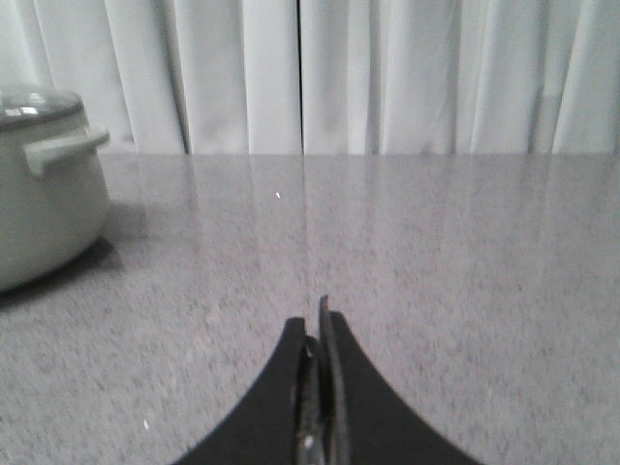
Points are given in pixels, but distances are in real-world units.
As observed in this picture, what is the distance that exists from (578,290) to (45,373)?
15.14 inches

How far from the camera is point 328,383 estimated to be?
0.087 m

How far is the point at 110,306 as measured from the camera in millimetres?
372

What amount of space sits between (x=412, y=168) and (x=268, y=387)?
0.642 meters

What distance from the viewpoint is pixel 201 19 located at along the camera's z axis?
28.09 inches

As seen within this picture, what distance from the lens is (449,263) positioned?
42.1 centimetres

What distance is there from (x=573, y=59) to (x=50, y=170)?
68.2 centimetres

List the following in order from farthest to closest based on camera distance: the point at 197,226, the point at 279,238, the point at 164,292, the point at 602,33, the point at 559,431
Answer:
the point at 602,33
the point at 197,226
the point at 279,238
the point at 164,292
the point at 559,431

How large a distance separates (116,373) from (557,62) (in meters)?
0.696

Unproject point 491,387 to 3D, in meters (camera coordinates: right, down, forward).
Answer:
(0.107, 0.096, 0.278)

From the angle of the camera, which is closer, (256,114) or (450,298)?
(450,298)

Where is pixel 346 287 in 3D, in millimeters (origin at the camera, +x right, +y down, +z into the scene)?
(32, 54, 388)

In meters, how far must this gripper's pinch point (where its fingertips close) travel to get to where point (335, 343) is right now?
0.022

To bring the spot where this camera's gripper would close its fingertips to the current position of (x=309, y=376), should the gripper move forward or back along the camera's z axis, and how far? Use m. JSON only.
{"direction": "back", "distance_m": 0.026}

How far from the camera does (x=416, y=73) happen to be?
709mm

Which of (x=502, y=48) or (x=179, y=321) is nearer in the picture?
(x=179, y=321)

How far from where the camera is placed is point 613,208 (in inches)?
20.77

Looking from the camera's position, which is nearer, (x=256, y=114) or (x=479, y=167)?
(x=479, y=167)

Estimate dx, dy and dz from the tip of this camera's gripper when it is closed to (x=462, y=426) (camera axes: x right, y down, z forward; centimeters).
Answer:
(7.8, 7.6, 13.5)

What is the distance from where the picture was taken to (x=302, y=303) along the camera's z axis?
0.367m

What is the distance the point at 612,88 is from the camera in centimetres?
69.5

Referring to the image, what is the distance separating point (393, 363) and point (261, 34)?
0.564 m

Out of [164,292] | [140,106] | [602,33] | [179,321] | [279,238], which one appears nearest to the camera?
[179,321]

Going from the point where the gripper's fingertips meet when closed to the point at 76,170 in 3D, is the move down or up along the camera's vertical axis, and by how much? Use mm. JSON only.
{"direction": "up", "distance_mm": 73}

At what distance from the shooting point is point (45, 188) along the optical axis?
374 mm

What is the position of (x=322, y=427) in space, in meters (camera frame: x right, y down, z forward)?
(0.003, 0.045, 0.104)

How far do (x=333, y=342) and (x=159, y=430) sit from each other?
20.0 centimetres
